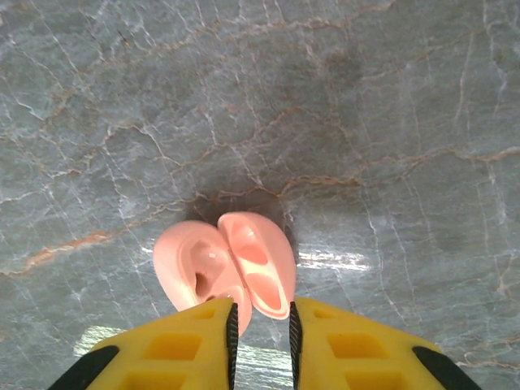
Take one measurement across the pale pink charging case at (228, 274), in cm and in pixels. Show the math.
Physical size ~ 5.1 cm
Opposite edges: (163, 287), (294, 262)
Size in pixels = sqrt((294 - 163)**2 + (287 - 262)**2) = 133 px
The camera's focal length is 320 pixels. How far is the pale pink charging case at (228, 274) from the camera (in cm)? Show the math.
Distance from the camera = focal length * physical size / size in pixels = 320 * 5.1 / 133 = 12.3 cm
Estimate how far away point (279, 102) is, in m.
0.114
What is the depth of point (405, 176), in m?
0.115
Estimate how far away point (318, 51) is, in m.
0.107
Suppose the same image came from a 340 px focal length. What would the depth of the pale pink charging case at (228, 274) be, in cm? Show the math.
Distance from the camera = focal length * physical size / size in pixels = 340 * 5.1 / 133 = 13.0 cm
